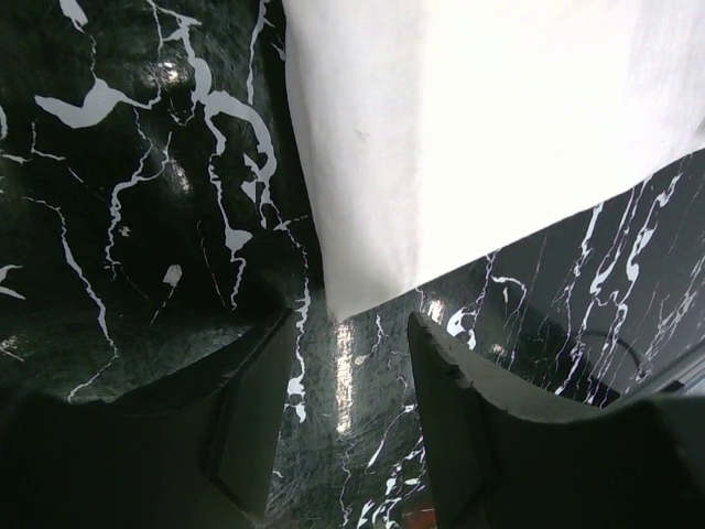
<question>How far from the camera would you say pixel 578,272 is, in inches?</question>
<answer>10.3 in</answer>
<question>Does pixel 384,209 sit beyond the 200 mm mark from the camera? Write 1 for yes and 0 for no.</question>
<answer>0</answer>
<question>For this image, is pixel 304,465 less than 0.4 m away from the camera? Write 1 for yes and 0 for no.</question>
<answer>1</answer>
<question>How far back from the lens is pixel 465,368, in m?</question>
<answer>0.093 m</answer>
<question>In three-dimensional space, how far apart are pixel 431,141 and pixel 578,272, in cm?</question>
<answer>18.0 cm</answer>
